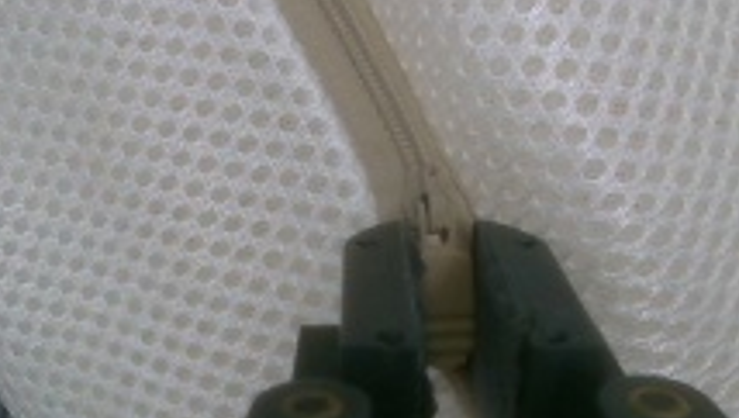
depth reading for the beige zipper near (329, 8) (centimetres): 10
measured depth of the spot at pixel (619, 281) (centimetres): 11
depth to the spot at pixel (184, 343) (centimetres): 11
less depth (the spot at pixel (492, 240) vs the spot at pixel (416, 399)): spot at pixel (416, 399)
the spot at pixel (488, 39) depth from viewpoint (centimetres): 12
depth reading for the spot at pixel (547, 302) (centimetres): 8
